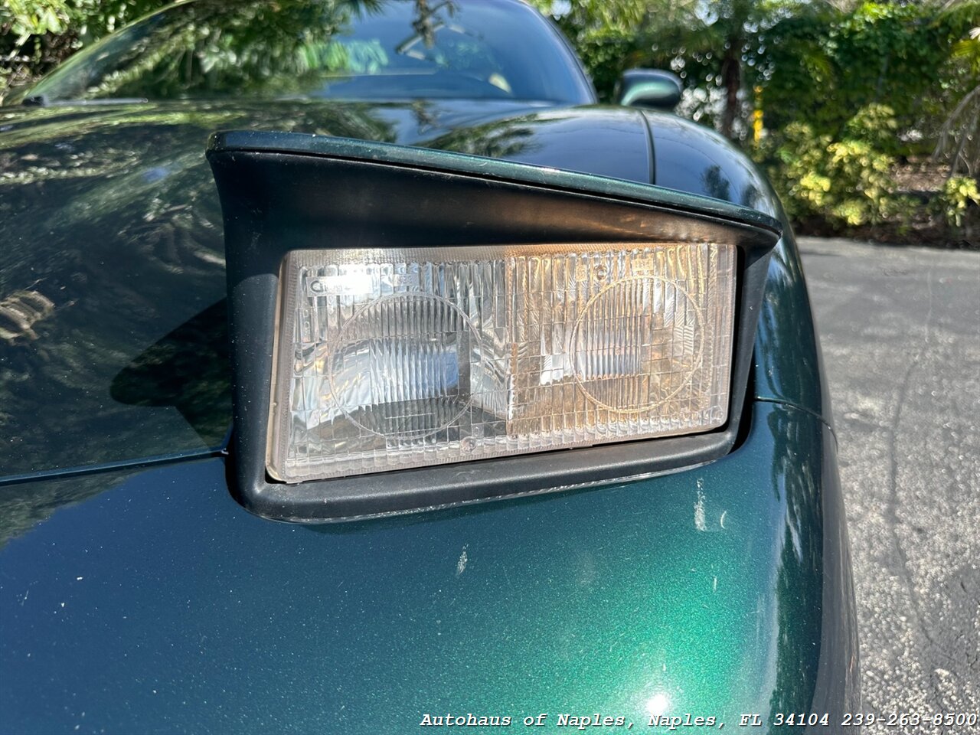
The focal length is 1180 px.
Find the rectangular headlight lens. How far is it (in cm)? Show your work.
Position in the image: (494, 353)
Edge pixels: (275, 377), (729, 325)
Span in the image = sqrt((729 - 275)^2 + (377 - 325)^2) = 457 px
Actual span: about 23.6 cm
Distance from the camera = focal length * actual span / span in the image = 1180 * 23.6 / 457 = 60.9 cm
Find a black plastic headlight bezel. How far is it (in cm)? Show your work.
Position in the image: (442, 214)
Edge pixels: (230, 277), (756, 317)
Span in the image = sqrt((756 - 230)^2 + (317 - 277)^2) = 528 px
Actual span: about 26.0 cm
Distance from the camera = focal length * actual span / span in the image = 1180 * 26.0 / 528 = 58.1 cm
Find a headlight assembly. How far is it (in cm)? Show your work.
Position in the image: (472, 325)
Edge pixels: (233, 318), (753, 329)
Span in the image = sqrt((753 - 233)^2 + (329 - 318)^2) = 520 px
Actual span: about 26.6 cm
Distance from the camera = focal length * actual span / span in the image = 1180 * 26.6 / 520 = 60.4 cm
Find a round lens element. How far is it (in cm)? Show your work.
Position in the image: (404, 366)
Edge pixels: (347, 416), (461, 311)
Span in the image = sqrt((461 - 347)^2 + (416 - 311)^2) = 155 px
Actual span: about 7.9 cm
Distance from the camera = focal length * actual span / span in the image = 1180 * 7.9 / 155 = 60.1 cm
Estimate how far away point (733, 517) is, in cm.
60.8
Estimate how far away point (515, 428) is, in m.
0.621
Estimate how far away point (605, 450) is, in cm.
63.3
